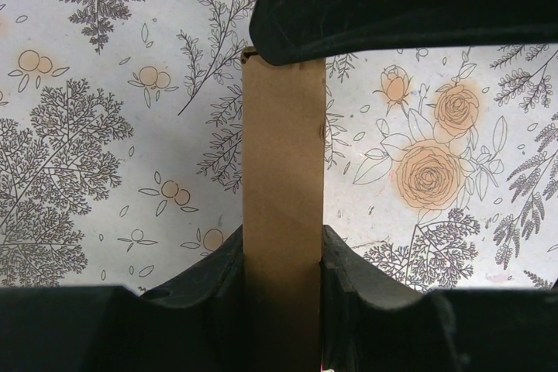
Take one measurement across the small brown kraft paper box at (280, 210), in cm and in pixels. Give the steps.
True span ≈ 2.3 cm
Endpoints: (243, 210), (322, 210)
Span in pixels = 322 − 243 = 79 px
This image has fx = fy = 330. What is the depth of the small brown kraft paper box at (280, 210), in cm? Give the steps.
Depth = focal length × true span / span in pixels = 330 × 2.3 / 79 = 9.6 cm
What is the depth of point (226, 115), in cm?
18.0
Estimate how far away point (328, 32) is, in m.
0.080
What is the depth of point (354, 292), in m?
0.074
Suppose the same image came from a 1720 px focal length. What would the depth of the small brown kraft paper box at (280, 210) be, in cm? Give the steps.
Depth = focal length × true span / span in pixels = 1720 × 2.3 / 79 = 50.1 cm
